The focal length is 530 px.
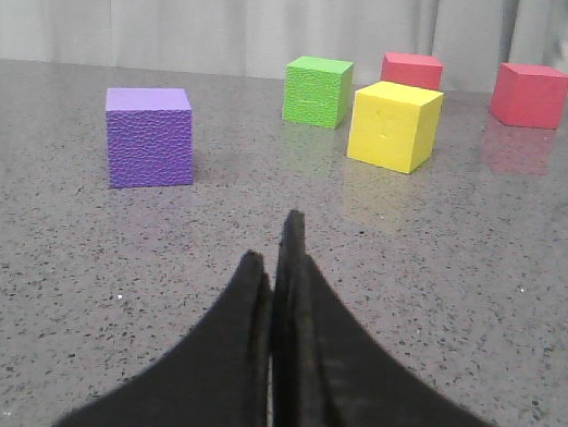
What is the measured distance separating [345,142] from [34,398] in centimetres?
37.1

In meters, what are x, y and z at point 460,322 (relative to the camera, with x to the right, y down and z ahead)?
(0.092, 0.056, 0.285)

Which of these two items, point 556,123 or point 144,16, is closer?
point 556,123

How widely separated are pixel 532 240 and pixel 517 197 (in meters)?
0.071

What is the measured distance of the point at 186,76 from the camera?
0.715 metres

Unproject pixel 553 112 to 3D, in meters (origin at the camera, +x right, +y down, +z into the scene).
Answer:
(0.305, -0.114, 0.602)

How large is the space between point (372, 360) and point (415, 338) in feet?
0.665

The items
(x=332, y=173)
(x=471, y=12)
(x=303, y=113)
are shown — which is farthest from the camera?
(x=471, y=12)

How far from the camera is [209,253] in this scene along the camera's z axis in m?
0.326

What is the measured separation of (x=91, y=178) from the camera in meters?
0.409

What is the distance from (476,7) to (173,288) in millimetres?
597

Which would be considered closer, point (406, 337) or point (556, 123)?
point (406, 337)

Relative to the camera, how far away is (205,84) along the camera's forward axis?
682 mm

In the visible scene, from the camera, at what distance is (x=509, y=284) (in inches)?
12.60

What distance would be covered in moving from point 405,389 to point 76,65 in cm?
74.9

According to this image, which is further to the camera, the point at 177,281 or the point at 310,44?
the point at 310,44

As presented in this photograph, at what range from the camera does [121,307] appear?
0.276 meters

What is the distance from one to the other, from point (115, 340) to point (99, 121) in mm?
325

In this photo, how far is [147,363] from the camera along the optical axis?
9.60 inches

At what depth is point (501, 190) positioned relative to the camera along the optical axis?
0.444 m

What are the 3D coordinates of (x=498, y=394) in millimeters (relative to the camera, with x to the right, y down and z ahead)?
(94, 79, 243)

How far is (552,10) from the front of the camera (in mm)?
719

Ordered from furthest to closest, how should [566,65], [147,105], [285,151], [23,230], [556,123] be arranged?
[566,65] > [556,123] > [285,151] > [147,105] > [23,230]
